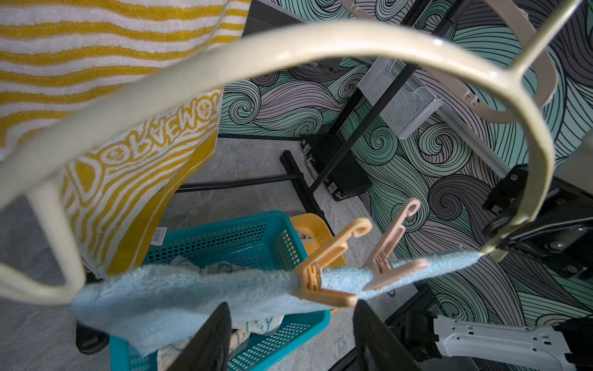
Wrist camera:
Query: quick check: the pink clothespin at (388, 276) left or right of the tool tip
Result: right
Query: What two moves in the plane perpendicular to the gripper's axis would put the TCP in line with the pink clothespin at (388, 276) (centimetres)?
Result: 6.8 to the right, 3.1 down
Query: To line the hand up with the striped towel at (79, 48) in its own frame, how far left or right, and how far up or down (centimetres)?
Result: 14.2 to the left, 10.4 up
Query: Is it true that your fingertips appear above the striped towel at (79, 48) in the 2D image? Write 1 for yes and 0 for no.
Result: 0
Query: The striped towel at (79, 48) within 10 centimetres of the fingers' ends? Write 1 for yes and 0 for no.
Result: 0
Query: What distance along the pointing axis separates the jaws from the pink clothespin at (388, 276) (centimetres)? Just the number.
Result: 4.4
